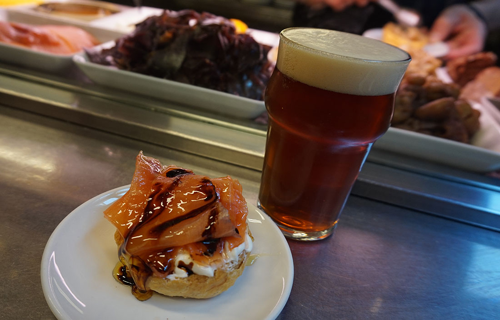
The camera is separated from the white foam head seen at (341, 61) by 254 millimeters.
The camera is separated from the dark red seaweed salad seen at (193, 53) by 431 millimeters.
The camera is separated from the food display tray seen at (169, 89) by 398 millimeters.
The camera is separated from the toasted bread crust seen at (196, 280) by 229 millimeters.
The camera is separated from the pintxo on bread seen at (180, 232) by 228 millimeters.
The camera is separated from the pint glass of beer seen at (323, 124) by 267 millimeters.
